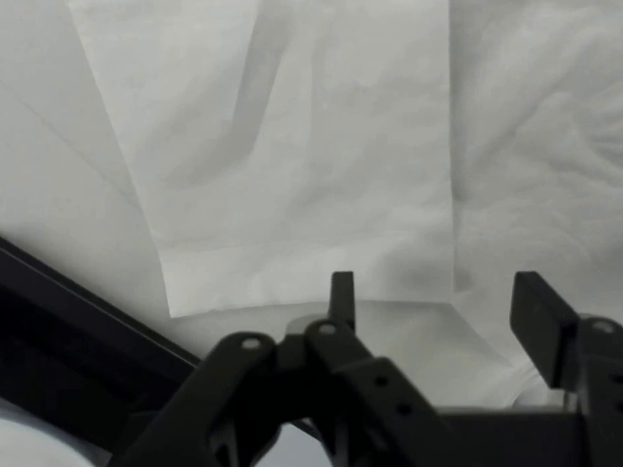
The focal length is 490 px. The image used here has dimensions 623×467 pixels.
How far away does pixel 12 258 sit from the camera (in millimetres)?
204

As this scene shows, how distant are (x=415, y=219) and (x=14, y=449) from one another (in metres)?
0.230

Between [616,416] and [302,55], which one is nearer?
[616,416]

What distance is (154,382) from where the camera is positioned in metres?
0.222

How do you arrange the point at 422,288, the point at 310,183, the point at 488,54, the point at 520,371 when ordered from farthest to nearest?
the point at 520,371 → the point at 422,288 → the point at 310,183 → the point at 488,54

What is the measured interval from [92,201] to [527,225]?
0.573 ft

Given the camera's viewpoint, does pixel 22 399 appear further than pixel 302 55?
Yes

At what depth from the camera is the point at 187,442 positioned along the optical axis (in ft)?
0.287

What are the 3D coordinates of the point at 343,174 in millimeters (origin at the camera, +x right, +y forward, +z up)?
(12, 187, 23)

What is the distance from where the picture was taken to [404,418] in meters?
0.084

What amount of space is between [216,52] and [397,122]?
0.219ft

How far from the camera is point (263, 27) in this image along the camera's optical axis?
16.4 centimetres

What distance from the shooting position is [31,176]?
197 mm

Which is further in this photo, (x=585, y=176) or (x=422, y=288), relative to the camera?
(x=422, y=288)

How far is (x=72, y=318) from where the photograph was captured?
20.7 cm

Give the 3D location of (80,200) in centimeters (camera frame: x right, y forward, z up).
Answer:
(-9.1, 20.1, 1.3)

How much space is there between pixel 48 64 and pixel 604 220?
216 mm

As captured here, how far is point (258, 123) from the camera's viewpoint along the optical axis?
0.180 m

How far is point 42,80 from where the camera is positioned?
0.178 metres

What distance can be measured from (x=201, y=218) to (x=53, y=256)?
68 mm

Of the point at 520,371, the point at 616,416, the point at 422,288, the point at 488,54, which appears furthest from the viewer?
the point at 520,371

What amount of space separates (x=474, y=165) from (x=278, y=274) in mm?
93

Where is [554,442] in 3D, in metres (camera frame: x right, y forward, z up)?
(0.043, 0.085, -0.038)
